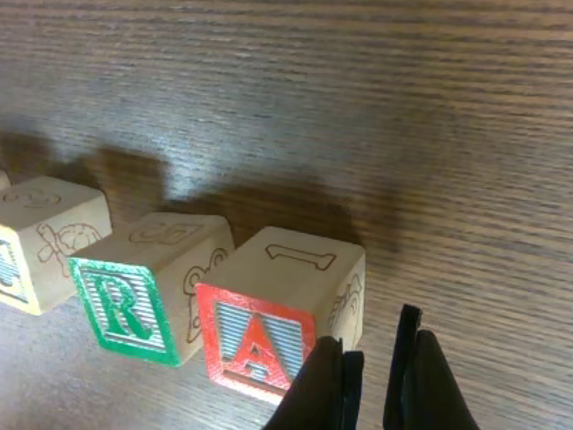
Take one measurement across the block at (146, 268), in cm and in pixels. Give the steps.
True span ≈ 4.0 cm
Edge pixels: (119, 351), (165, 213)
Apparent span = √((165 − 119)² + (351 − 213)²) = 145 px
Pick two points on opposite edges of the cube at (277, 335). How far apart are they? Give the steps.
True span ≈ 4.2 cm
Edge pixels: (273, 401), (284, 230)
Apparent span = √((284 − 273)² + (401 − 230)²) = 171 px
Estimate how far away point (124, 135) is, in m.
0.13
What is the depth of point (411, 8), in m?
0.09
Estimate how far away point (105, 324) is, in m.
0.12
